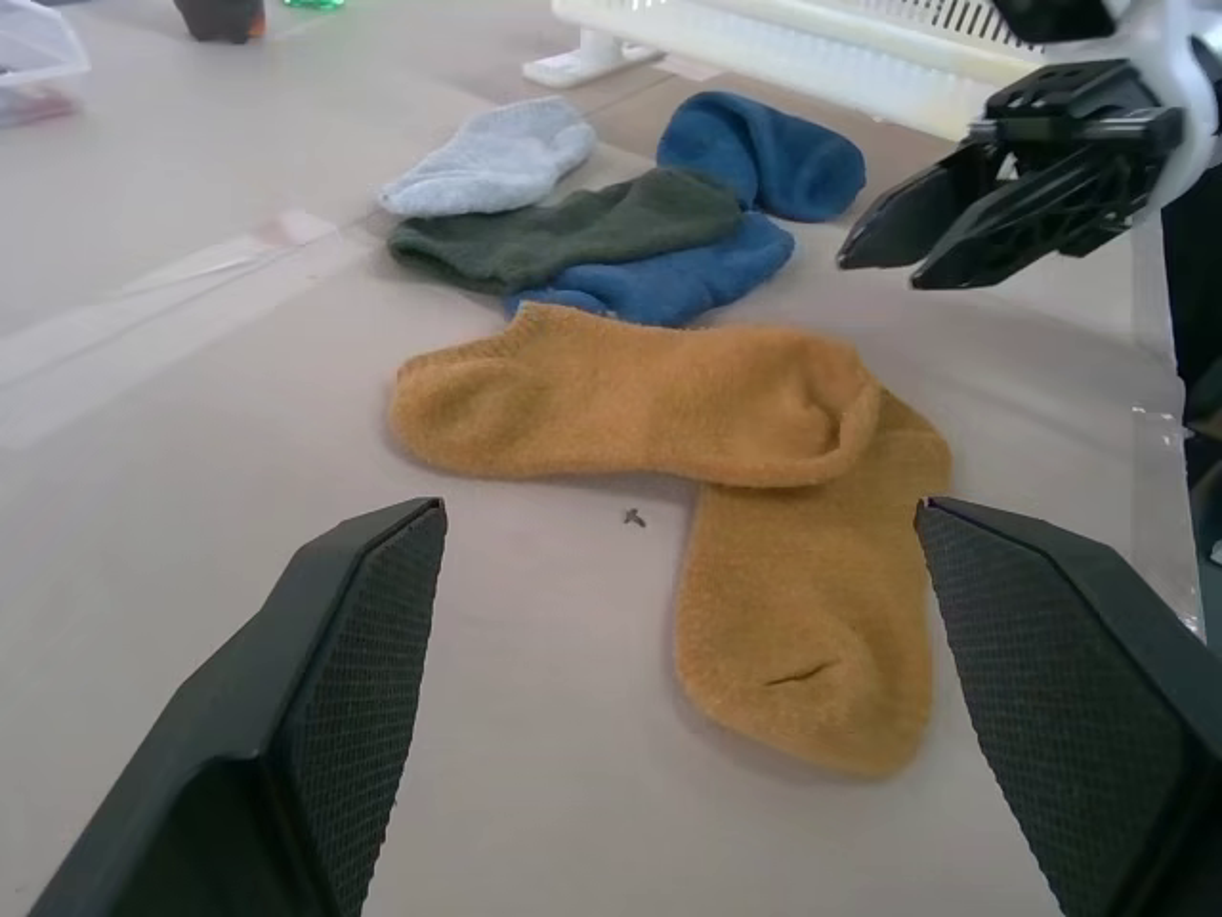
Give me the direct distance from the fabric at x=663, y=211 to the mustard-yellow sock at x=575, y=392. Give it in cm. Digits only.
15.2
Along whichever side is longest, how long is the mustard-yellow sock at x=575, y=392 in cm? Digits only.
17.2
